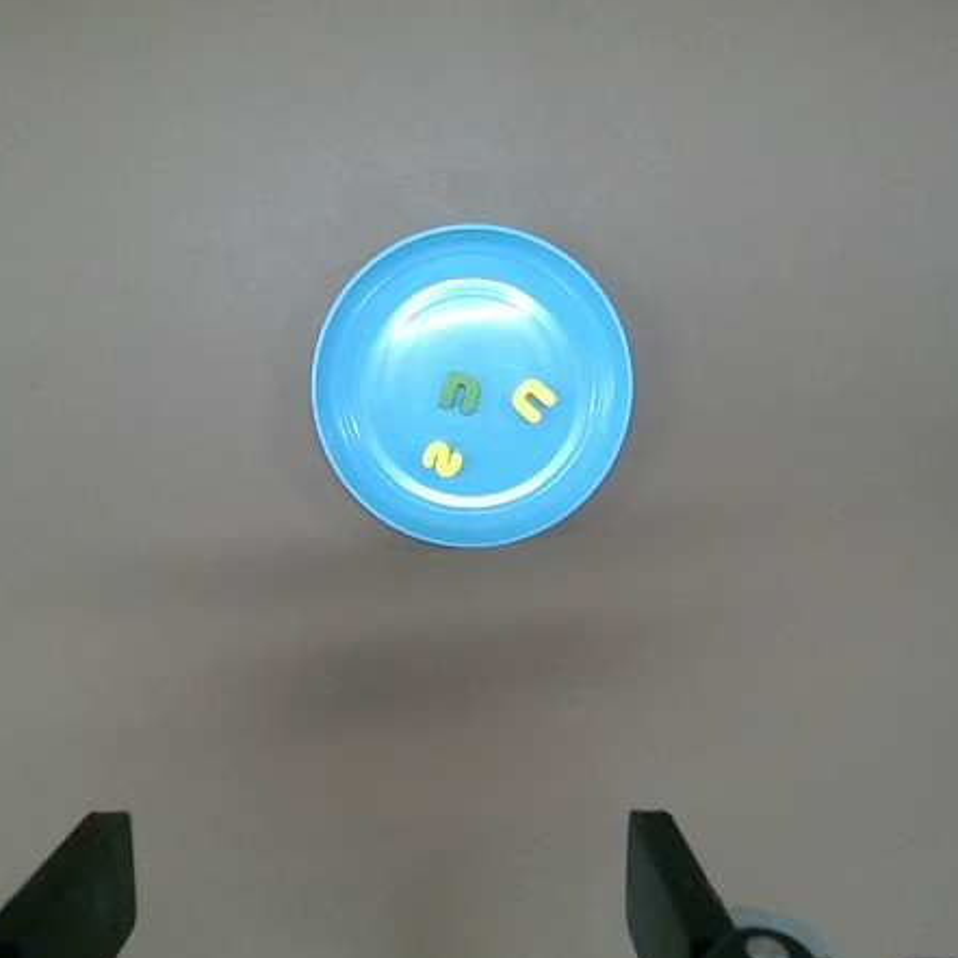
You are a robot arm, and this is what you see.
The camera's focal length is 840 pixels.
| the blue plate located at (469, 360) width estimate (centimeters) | 19.7 |
